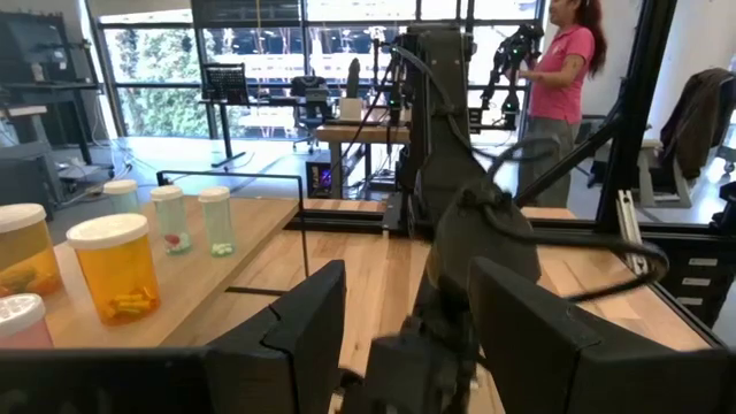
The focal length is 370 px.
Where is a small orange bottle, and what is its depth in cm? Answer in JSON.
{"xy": [108, 240], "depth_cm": 23.2}
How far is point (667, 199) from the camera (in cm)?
207.3
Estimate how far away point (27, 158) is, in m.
2.729
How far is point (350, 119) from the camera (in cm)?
213.2
